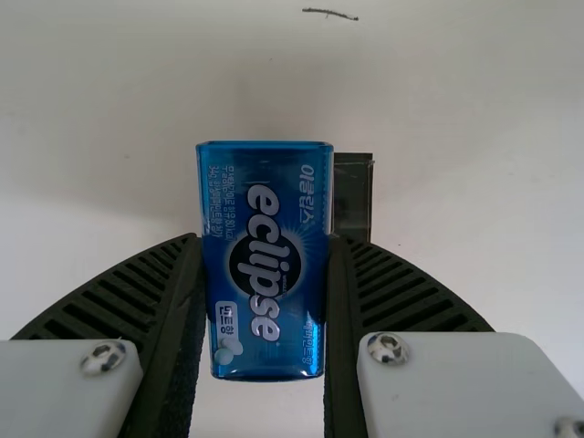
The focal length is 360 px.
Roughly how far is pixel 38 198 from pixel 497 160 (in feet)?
0.652

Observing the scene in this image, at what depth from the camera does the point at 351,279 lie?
0.325 feet

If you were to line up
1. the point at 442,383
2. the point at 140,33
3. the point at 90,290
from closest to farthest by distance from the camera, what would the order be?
the point at 442,383 < the point at 90,290 < the point at 140,33

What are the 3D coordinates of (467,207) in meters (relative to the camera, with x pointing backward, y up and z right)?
(-0.164, 0.003, 0.081)

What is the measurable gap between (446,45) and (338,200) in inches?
3.08

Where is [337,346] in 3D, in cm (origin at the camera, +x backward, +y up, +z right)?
(-7.7, -2.9, 1.0)

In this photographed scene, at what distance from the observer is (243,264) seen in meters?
0.109

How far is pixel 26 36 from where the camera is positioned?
0.131 metres

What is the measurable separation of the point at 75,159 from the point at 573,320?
0.822 feet

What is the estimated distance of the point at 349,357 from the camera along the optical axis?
0.074 meters

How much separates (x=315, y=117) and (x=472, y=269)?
0.105m

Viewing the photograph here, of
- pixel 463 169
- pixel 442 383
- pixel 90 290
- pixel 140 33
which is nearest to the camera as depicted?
pixel 442 383

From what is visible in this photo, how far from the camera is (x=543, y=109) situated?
0.513 ft

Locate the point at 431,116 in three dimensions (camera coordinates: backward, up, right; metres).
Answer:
(-0.153, 0.042, 0.060)

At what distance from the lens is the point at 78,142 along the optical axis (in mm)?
142

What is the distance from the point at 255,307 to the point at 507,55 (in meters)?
0.146

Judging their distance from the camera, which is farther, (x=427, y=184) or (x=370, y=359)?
(x=427, y=184)

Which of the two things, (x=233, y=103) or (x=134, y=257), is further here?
(x=233, y=103)

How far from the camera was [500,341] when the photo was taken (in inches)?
2.67

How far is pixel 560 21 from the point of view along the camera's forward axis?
5.83 inches

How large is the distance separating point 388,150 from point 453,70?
1.68 inches

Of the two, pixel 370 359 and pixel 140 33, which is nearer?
pixel 370 359

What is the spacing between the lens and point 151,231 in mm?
153
